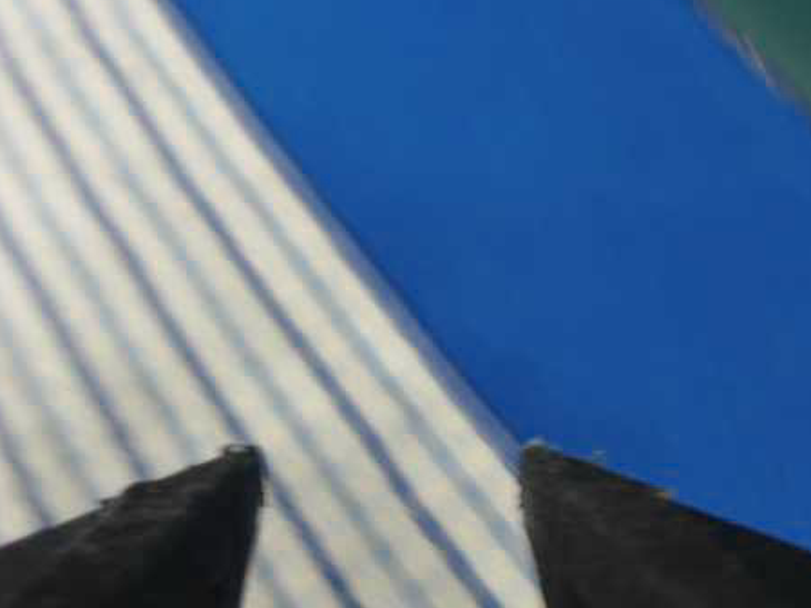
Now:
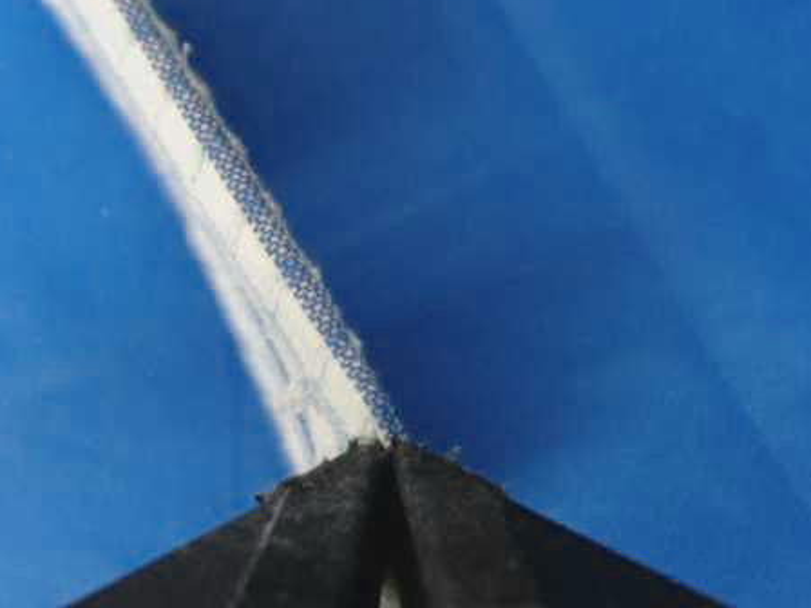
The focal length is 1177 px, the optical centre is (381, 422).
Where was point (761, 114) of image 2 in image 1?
[530, 337]
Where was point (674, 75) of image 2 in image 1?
[437, 304]
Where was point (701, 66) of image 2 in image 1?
[464, 292]
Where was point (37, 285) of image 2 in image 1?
out of view
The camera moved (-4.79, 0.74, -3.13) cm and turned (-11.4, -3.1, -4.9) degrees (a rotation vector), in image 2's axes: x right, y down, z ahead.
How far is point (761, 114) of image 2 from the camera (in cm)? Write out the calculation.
Match in image 1: (530, 337)
Lens distortion: small
Corrected for the turn = (530, 337) rotated by (11.4, 3.1, 4.9) degrees = (619, 110)
Shift in x = 619 - 761 = -142 px
Pixels from centre = 619 - 381 = 238 px
Depth = (focal length * move right - pixels from centre * move ahead) / shift = (1177 * (-4.79) - 238 * (-3.13)) / (-142) = (-5637.83 - (-744.94)) / (-142) = -4892.89 / (-142) = 34.5 cm
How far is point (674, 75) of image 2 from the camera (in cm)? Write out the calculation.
Match in image 1: (437, 304)
Lens distortion: small
Corrected for the turn = (437, 304) rotated by (11.4, 3.1, 4.9) degrees = (525, 67)
Shift in x = 525 - 674 = -149 px
Pixels from centre = 525 - 381 = 144 px
Depth = (focal length * move right - pixels from centre * move ahead) / shift = (1177 * (-4.79) - 144 * (-3.13)) / (-149) = (-5637.83 - (-450.72)) / (-149) = -5187.11 / (-149) = 34.8 cm
